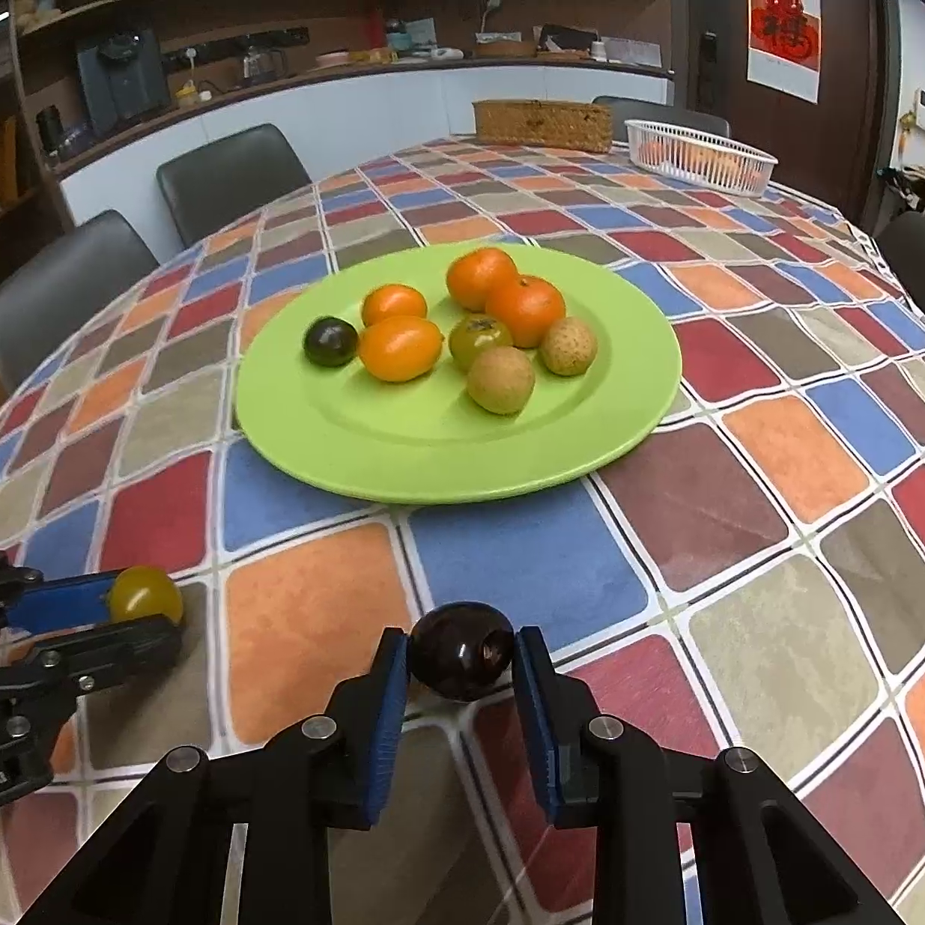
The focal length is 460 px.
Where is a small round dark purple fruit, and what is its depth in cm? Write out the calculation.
Location: (463, 649)
Endpoints: (431, 690), (489, 605)
Size in the image = √((489 − 431)² + (690 − 605)²) = 103 px
Actual size ≈ 2.7 cm
Distance from the camera = focal length × actual size / size in the image = 460 × 2.7 / 103 = 12.1 cm
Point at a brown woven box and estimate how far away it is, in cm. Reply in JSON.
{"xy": [540, 123], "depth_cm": 60.3}
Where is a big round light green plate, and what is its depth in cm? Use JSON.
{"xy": [422, 463], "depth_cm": 16.6}
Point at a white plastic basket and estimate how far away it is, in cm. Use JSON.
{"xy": [701, 153], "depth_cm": 46.2}
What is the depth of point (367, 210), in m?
0.42
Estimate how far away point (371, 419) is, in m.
0.20
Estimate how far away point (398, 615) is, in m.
0.15
